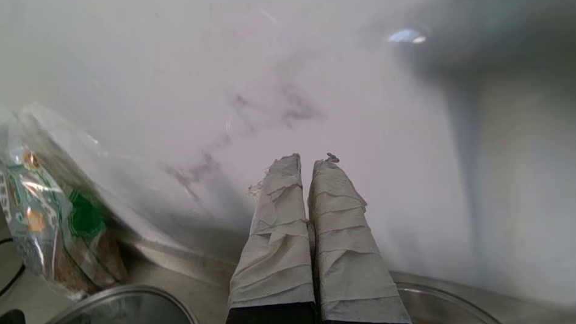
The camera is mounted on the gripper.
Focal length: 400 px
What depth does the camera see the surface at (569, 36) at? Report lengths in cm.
12.1 cm.
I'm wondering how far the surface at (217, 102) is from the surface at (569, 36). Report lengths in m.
0.159 m.
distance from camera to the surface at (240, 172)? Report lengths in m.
0.266 m.
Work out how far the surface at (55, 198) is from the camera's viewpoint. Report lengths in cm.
45.0 cm.
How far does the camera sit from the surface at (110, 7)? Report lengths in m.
0.216 m.
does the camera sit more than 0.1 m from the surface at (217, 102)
Yes.
